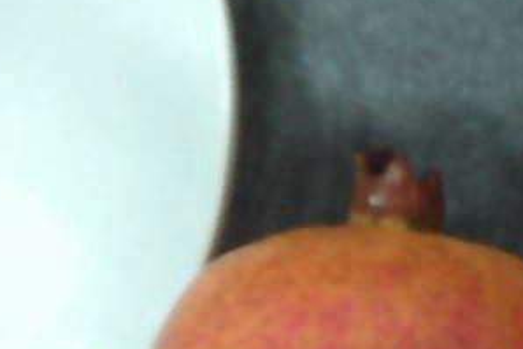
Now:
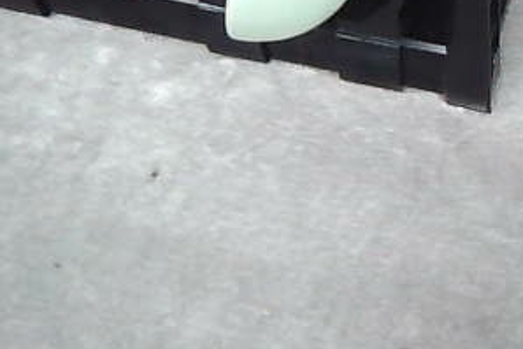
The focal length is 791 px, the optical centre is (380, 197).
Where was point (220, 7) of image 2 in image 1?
out of view
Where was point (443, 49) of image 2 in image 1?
out of view
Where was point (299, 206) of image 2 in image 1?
out of view
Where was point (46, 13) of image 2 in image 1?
out of view
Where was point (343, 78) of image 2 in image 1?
out of view
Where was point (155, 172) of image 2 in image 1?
out of view
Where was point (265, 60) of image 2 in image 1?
out of view
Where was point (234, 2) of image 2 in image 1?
out of view
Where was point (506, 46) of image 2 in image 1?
out of view
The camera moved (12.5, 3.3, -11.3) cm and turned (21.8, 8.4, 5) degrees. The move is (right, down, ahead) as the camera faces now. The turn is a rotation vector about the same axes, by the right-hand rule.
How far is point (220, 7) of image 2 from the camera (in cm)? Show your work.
Match in image 1: out of view, so can't triangulate
Estimated depth ≈ 27.3 cm
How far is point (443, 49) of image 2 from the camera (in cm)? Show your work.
Match in image 1: out of view, so can't triangulate
Estimated depth ≈ 25.6 cm
